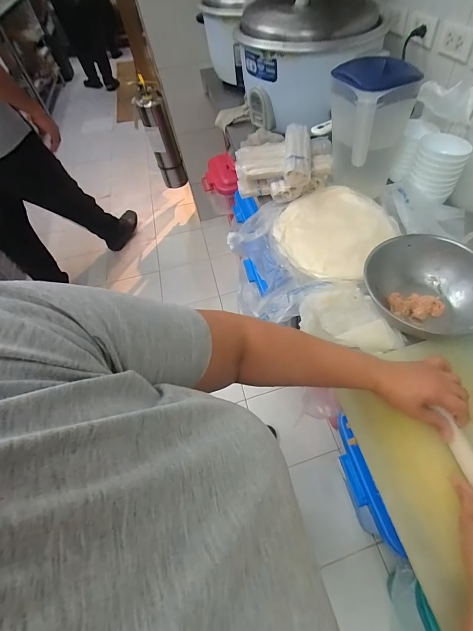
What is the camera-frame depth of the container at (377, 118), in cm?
71.2
